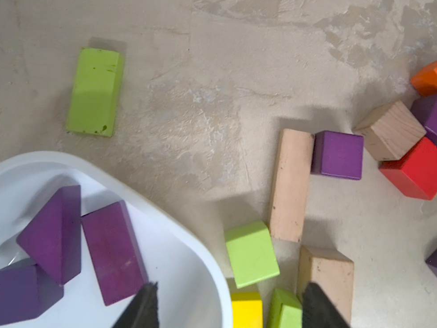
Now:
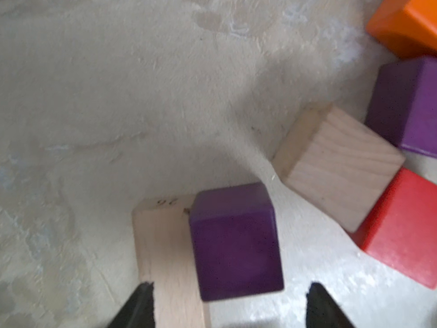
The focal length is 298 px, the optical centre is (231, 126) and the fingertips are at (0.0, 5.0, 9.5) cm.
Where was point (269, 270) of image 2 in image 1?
[355, 167]
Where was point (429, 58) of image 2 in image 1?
out of view
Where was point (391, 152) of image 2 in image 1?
[421, 127]
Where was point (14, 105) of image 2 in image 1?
[227, 62]
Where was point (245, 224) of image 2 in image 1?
[349, 139]
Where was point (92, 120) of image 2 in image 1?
[265, 81]
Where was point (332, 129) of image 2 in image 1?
[396, 109]
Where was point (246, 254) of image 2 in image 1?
[346, 156]
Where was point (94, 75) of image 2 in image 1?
[272, 60]
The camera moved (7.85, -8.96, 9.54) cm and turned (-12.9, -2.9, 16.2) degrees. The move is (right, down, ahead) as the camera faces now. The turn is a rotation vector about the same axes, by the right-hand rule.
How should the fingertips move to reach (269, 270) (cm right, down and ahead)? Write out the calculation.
In image 1: (355, 167)
Lens distortion: small
Without the rotation = (355, 167) rotated by (12.9, 2.9, -16.2) degrees = (371, 61)
Disparity in y = 61 - 270 = -209 px
Pixels from centre = 61 - 126 = -65 px
Depth = (focal length · move down - pixels from centre · move ahead) / disparity = (298 · (-8.96) - (-65) · 9.54) / (-209) = (-2670.08 - (-620.1)) / (-209) = -2049.98 / (-209) = 9.8 cm
Right of the camera ≈ 1.2 cm
Down from the camera ≈ 4.4 cm
Offset = (right, down, depth) - fingertips = (1.2, 4.4, 9.8) - (0.0, 5.0, 9.5) = (1.2, -0.6, 0.3) cm
Between the fingers? maybe
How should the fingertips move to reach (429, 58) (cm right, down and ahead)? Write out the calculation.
In image 1: out of view, so can't triangulate
Estimated depth ≈ 9.4 cm
Right of the camera ≈ 6.3 cm
Down from the camera ≈ -2.0 cm
Offset = (right, down, depth) - fingertips = (6.3, -2.0, 9.4) - (0.0, 5.0, 9.5) = (6.3, -7.0, -0.1) cm
Between the fingers? no
